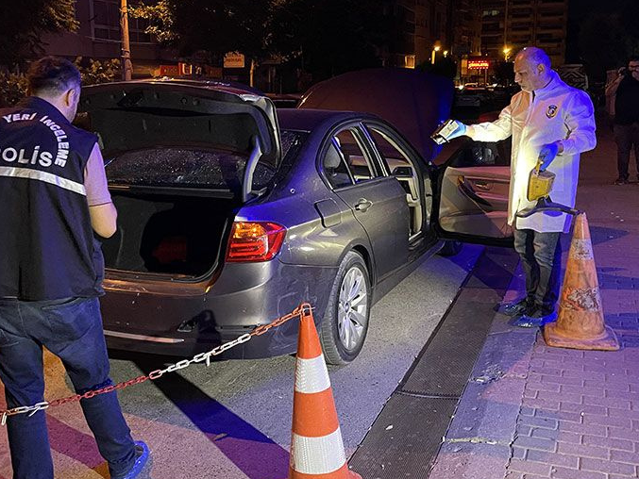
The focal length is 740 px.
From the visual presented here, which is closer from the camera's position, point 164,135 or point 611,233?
point 164,135

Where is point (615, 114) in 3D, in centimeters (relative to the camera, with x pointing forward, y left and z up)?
(1194, -470, 200)

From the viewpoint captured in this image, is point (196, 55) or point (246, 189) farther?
point (196, 55)

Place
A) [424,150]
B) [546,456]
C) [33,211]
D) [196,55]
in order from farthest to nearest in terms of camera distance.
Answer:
[196,55] → [424,150] → [546,456] → [33,211]

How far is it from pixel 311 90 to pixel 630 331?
218 inches

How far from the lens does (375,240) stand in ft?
17.1

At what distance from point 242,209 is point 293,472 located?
154 centimetres

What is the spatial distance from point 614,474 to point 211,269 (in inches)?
88.7

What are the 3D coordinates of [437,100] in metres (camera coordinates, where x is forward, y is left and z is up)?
(8.51, -1.35, 1.60)

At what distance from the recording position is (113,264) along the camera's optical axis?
484 cm

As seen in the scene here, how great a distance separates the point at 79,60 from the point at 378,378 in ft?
116

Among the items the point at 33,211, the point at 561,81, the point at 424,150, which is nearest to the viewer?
the point at 33,211

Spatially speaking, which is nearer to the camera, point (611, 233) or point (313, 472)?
point (313, 472)

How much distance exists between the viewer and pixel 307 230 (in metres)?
4.36

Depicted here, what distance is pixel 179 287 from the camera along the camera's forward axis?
13.5 ft

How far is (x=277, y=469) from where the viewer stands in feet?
12.0

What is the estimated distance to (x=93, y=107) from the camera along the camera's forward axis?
4.58m

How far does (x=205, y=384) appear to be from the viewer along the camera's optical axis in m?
4.68

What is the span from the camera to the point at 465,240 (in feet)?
21.3

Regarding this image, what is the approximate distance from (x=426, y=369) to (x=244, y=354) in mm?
1373

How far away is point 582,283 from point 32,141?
378 cm

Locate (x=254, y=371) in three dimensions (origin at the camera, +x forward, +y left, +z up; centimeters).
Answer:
(489, 43, -87)

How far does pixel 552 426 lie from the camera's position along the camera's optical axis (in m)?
4.00
